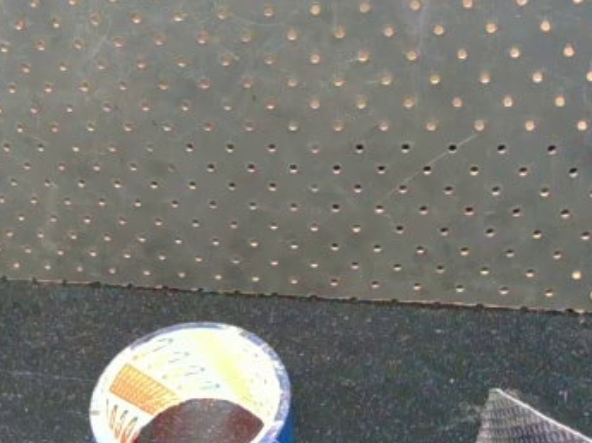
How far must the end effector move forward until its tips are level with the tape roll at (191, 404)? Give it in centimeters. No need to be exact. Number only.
15
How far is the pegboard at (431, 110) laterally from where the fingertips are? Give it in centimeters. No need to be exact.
11 to the right
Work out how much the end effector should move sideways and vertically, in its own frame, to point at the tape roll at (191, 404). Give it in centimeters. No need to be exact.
2 to the left, then 16 down
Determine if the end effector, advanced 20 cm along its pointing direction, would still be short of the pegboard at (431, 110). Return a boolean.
True
